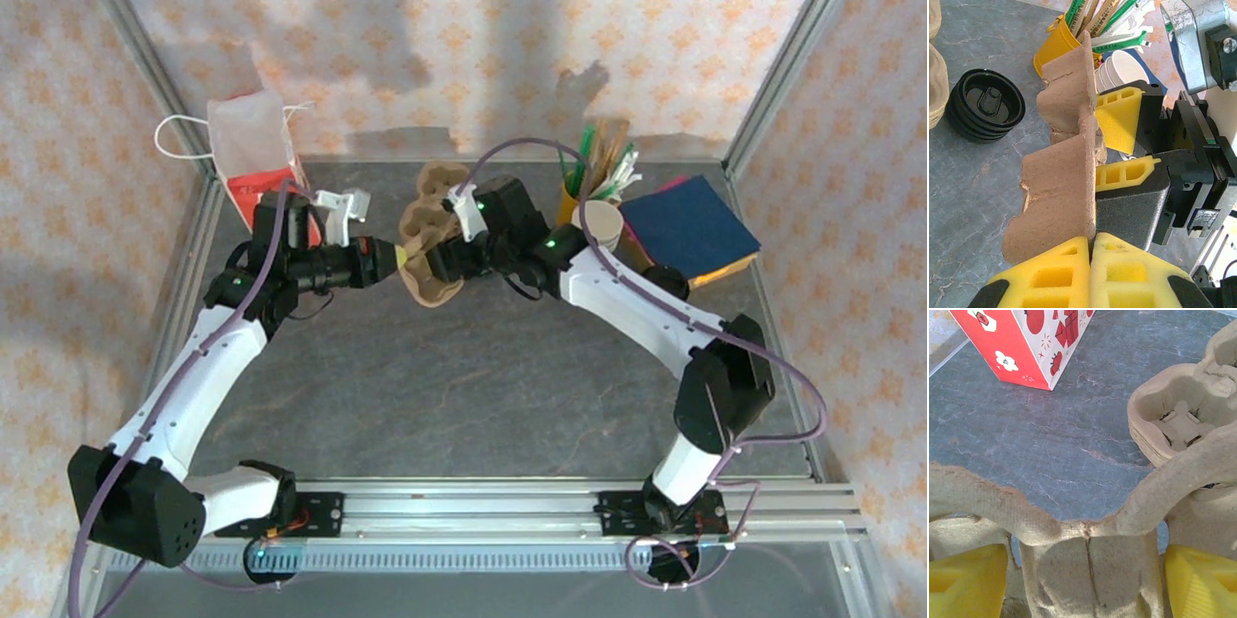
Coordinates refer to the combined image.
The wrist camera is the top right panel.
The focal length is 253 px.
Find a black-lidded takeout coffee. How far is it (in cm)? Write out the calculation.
Pixel: (986, 105)
Endpoints: (964, 138), (1005, 77)
Size in pixels = √((1005 − 964)² + (138 − 77)²) = 73 px
Real size ≈ 10.2 cm
Depth = focal length × real size ÷ size in pixels = 253 × 10.2 ÷ 73 = 35.4 cm
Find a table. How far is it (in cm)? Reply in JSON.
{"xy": [947, 192], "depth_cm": 31.4}
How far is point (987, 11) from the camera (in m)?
0.478
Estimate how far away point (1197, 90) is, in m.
0.136
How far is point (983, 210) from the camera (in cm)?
33.3
